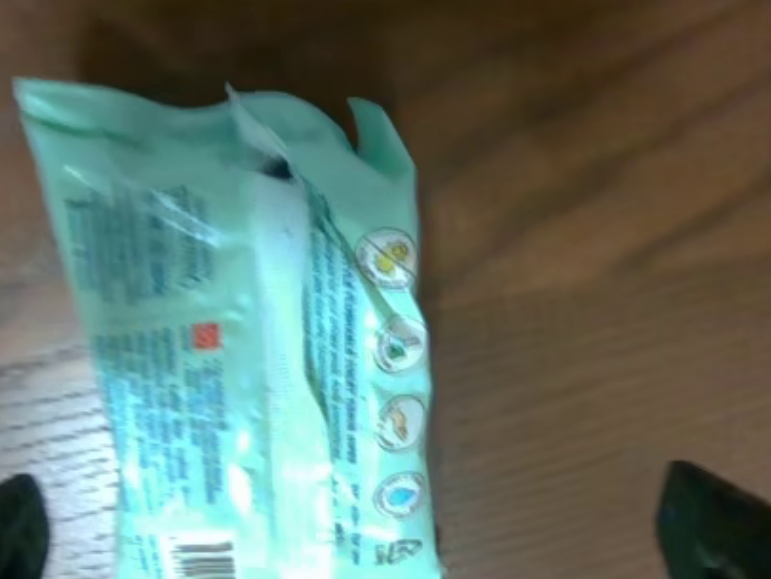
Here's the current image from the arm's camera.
Should a helper move the white barcode label left or right, as seen here, to put it in line with the gripper?
a: left
b: right
b
Work out the camera-relative left/right, up/down and forward/back move that takes the white barcode label at [200, 555] to the spot where the green packet at [235, 223] is.
a: 1.0 centimetres right / 6.7 centimetres up / 1.4 centimetres back
b: 1.0 centimetres right / 6.7 centimetres down / 1.4 centimetres back
a
